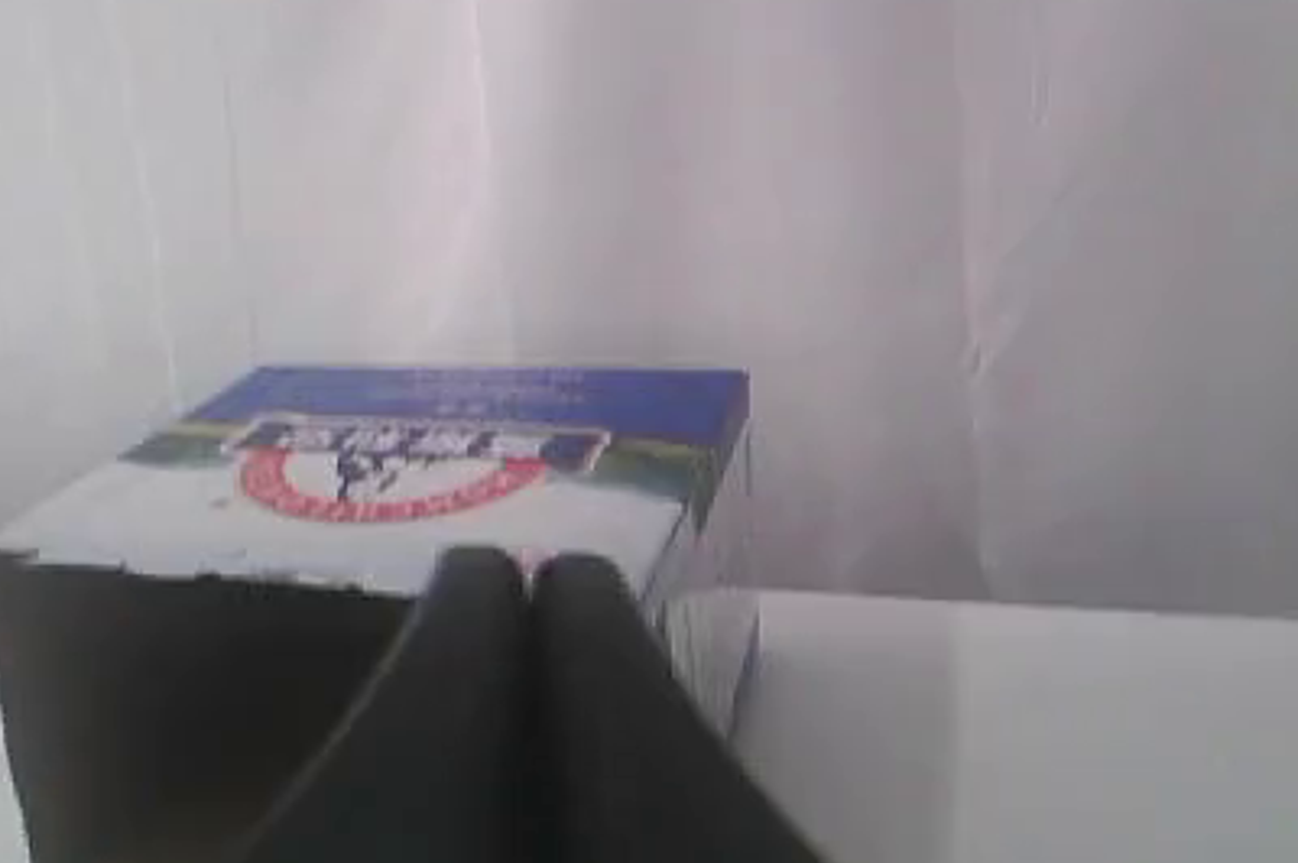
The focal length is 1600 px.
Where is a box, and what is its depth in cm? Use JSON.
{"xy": [189, 614], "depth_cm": 55.4}
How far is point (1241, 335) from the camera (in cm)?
77.7
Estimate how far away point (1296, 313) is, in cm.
76.7
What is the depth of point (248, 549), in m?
0.56
